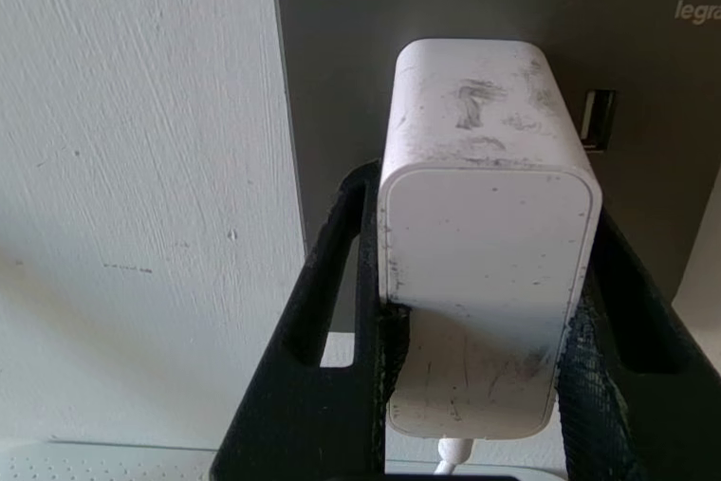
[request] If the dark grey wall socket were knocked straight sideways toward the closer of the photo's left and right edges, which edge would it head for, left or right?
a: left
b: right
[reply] b: right
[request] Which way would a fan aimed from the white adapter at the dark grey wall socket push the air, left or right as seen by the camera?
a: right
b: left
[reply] a: right
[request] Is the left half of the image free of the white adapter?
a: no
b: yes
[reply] b: yes
